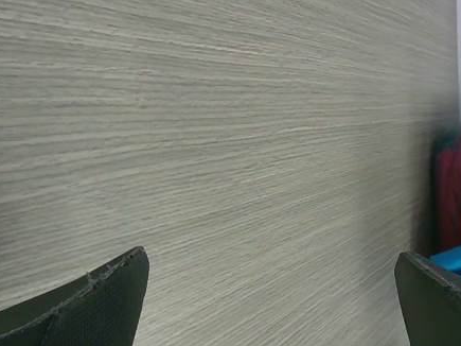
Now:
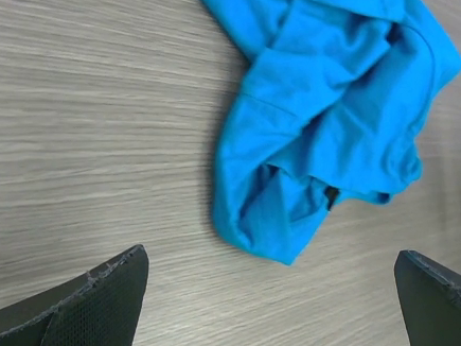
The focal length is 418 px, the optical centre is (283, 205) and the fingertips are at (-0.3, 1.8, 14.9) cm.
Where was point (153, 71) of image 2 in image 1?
[73, 30]
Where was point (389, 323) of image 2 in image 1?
[336, 297]
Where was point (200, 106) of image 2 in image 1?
[137, 75]
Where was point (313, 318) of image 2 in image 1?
[264, 307]
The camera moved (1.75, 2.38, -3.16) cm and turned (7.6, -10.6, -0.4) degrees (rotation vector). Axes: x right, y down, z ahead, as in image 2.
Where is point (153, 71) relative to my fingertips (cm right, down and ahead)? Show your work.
Same point in image 1: (73, 30)
Lens distortion: small
With the camera's turn undone = (73, 30) rotated by (-7.6, 10.6, 0.4) degrees = (170, 101)
Shift in y = 101 - 71 = 30 px
Pixels from centre = 101 - 205 = -104 px
Depth = (focal length * move down - pixels from centre * move ahead) / shift = (418 * 2.38 - (-104) * (-3.16)) / 30 = (994.84 - 328.64) / 30 = 666.2 / 30 = 22.2 cm
Right of the camera = (x - centre x) * depth / focal length = (153 - 283) * 22.2 / 418 = -6.9 cm
Down from the camera = (y - centre y) * depth / focal length = (71 - 205) * 22.2 / 418 = -7.1 cm
From the fingertips = (right, down, depth) - fingertips = (-6.9, -7.1, 22.2) - (-0.3, 1.8, 14.9) = (-6.6, -8.9, 7.3) cm
Between the fingers? no
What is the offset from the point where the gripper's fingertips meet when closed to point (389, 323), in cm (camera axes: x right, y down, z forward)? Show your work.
Same point in image 1: (336, 297)
Lens distortion: small
With the camera's turn undone = (336, 297) rotated by (-7.6, 10.6, 0.4) degrees = (421, 363)
Shift in y = 363 - 323 = 40 px
Pixels from centre = 363 - 205 = 158 px
Depth = (focal length * move down - pixels from centre * move ahead) / shift = (418 * 2.38 - 158 * (-3.16)) / 40 = (994.84 - (-499.28)) / 40 = 1494.12 / 40 = 37.4 cm
Right of the camera = (x - centre x) * depth / focal length = (389 - 283) * 37.4 / 418 = 9.5 cm
Down from the camera = (y - centre y) * depth / focal length = (323 - 205) * 37.4 / 418 = 10.6 cm
From the fingertips = (right, down, depth) - fingertips = (9.5, 10.6, 37.4) - (-0.3, 1.8, 14.9) = (9.8, 8.8, 22.5) cm
Between the fingers? no
